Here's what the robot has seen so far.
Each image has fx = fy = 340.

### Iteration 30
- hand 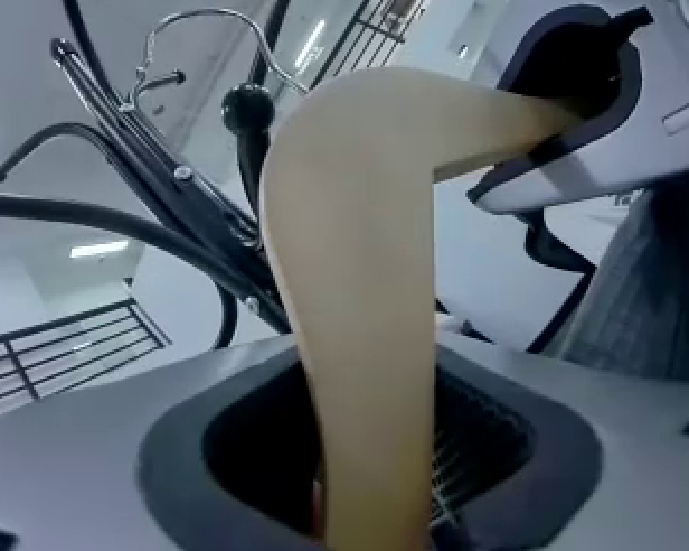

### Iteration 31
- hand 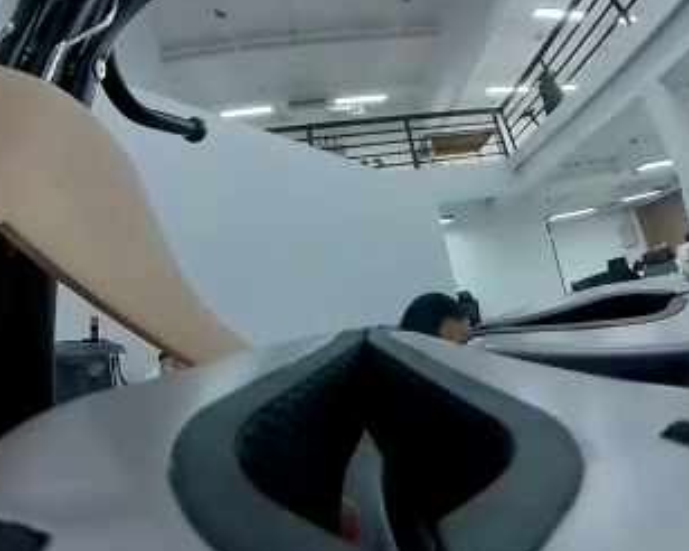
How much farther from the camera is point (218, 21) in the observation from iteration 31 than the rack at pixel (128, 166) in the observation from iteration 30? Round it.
367 cm

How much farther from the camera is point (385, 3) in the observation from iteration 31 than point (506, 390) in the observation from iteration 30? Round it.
363 cm

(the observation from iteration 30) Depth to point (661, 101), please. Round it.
7 cm

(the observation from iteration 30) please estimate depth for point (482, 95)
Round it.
11 cm

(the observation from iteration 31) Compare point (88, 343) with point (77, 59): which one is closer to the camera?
Point (77, 59)

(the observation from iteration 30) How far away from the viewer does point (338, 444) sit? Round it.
10 cm

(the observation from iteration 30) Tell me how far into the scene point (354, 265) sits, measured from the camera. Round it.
10 cm

